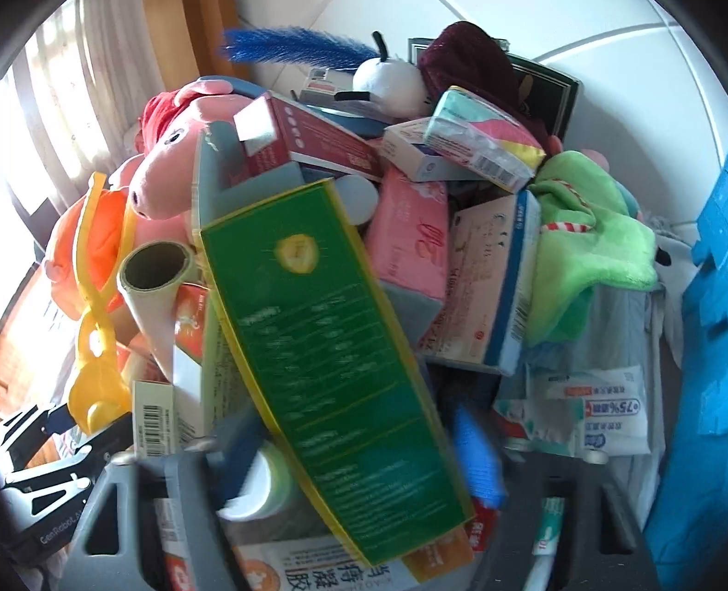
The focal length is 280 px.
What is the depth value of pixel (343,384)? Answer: 78 millimetres
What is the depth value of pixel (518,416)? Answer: 126 millimetres
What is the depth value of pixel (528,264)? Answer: 120 millimetres
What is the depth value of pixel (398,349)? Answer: 83 millimetres
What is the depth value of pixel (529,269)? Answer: 119 millimetres
